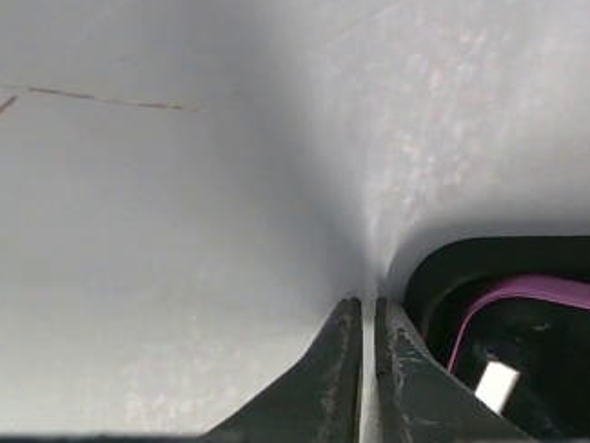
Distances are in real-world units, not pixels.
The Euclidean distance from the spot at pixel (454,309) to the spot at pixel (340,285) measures 0.024 metres.
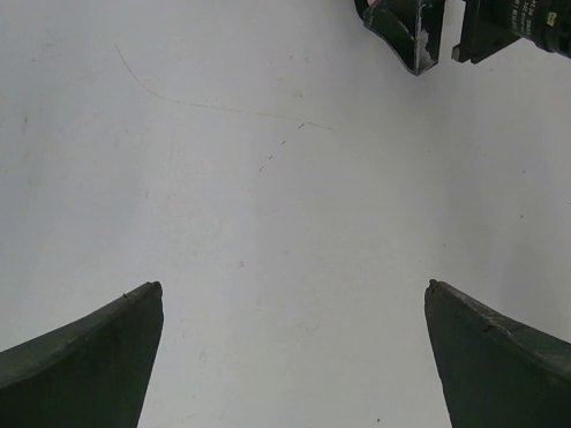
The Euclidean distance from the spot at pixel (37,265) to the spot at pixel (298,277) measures 0.178 metres.
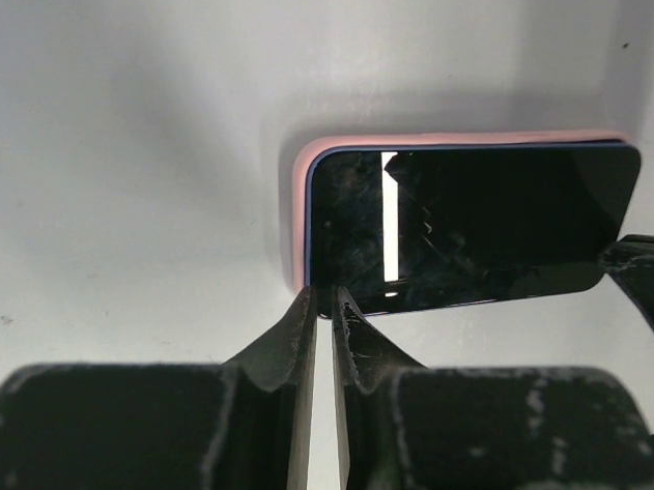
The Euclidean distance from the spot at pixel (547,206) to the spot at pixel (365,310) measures 0.088 metres.
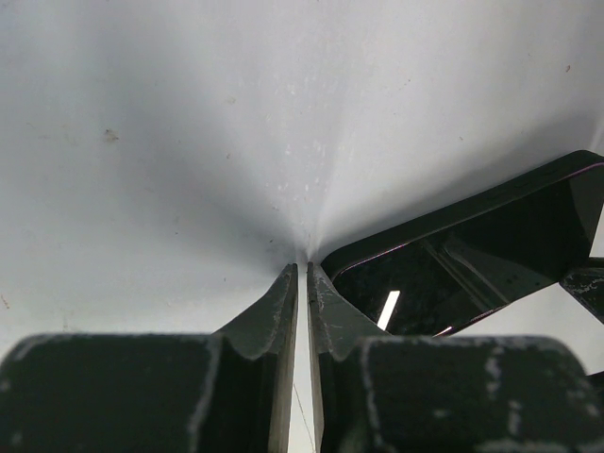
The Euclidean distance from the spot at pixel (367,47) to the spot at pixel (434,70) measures 0.029 metres.
